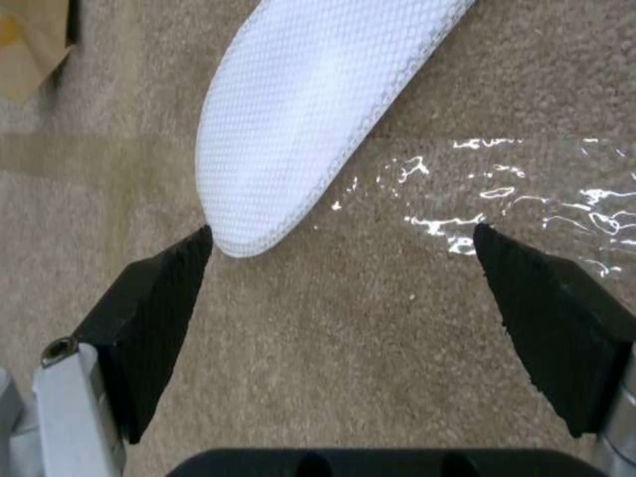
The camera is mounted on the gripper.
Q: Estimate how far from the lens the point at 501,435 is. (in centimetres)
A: Somewhere near 14.9 cm.
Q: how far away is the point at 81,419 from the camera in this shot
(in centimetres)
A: Roughly 6.0 cm from the viewpoint.
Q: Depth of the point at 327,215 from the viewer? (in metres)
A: Estimated at 0.195 m.
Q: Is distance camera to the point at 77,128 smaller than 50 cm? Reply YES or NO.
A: YES
